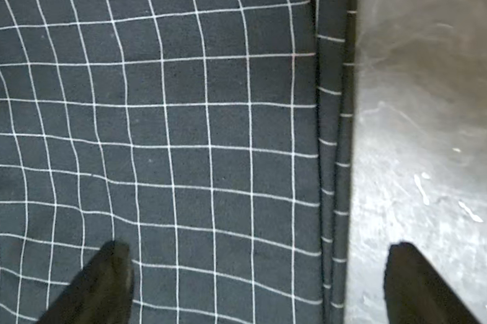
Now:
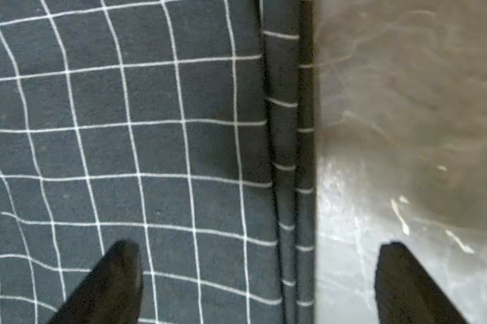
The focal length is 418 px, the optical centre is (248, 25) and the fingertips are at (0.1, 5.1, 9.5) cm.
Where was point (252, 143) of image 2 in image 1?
[303, 122]
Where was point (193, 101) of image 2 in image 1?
[258, 88]
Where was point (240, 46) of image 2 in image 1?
[299, 46]
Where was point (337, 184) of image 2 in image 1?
[371, 161]
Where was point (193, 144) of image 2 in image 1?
[256, 122]
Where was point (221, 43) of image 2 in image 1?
[284, 43]
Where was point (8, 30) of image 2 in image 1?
[121, 26]
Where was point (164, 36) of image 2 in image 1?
[240, 36]
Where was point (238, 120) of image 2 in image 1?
[293, 103]
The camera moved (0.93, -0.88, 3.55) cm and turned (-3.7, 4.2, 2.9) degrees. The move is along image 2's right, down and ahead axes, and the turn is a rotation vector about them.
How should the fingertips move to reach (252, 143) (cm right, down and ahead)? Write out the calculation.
Same point in image 1: (303, 122)
Lens distortion: small
With the camera's turn undone = (303, 122) rotated by (3.7, -4.2, -2.9) degrees = (276, 91)
Shift in y = 91 - 143 = -52 px
Pixels from centre = 91 - 25 = 66 px
Depth = (focal length · move down - pixels from centre · move ahead) / shift = (418 · (-0.88) - 66 · 3.55) / (-52) = (-367.84 - 234.3) / (-52) = -602.14 / (-52) = 11.6 cm
Right of the camera ≈ 0.1 cm
Down from the camera ≈ 3.1 cm
From the fingertips = (right, down, depth) - fingertips = (0.1, 3.1, 11.6) - (0.1, 5.1, 9.5) = (0.0, -2.0, 2.1) cm
Is that point where the fingertips would close? no
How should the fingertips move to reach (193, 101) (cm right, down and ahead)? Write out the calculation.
Same point in image 1: (258, 88)
Lens distortion: small
With the camera's turn undone = (258, 88) rotated by (3.7, -4.2, -2.9) degrees = (230, 61)
Shift in y = 61 - 101 = -40 px
Pixels from centre = 61 - 25 = 36 px
Depth = (focal length · move down - pixels from centre · move ahead) / shift = (418 · (-0.88) - 36 · 3.55) / (-40) = (-367.84 - 127.8) / (-40) = -495.64 / (-40) = 12.4 cm
Right of the camera ≈ -1.6 cm
Down from the camera ≈ 2.1 cm
From the fingertips = (right, down, depth) - fingertips = (-1.6, 2.1, 12.4) - (0.1, 5.1, 9.5) = (-1.7, -3.0, 2.9) cm
Is that point where the fingertips would close? no
